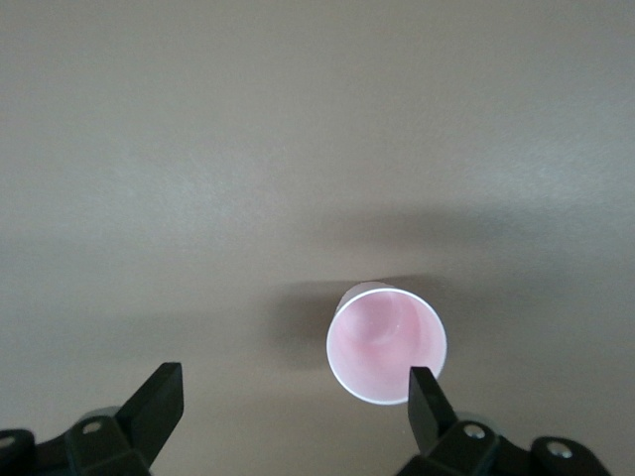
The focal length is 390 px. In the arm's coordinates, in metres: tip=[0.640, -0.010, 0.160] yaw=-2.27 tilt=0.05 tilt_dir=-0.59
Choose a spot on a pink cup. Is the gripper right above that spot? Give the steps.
Pink cup: at (384, 331)
Going straight down, the gripper lands at: (310, 308)
Error right in the image ~ 0.063 m
Error up in the image ~ -0.020 m
Image right, in the arm's axes = (cos(yaw), sin(yaw)) = (cos(-2.27), sin(-2.27)) = (-0.644, -0.765)
Image up, in the arm's axes = (-sin(yaw), cos(yaw)) = (0.765, -0.644)
Move = error right * image right + error up * image up = 0.063 * (-0.644, -0.765) + (-0.020) * (0.765, -0.644) = (-0.056, -0.035) m
Target = tip + move = (0.640, -0.010) + (-0.056, -0.035) = (0.584, -0.045) m
Length of the move = sqrt((-0.056)**2 + (-0.035)**2) = 0.066 m
Lined up (within 0.02 m)? 0.066 >= 0.02, so no
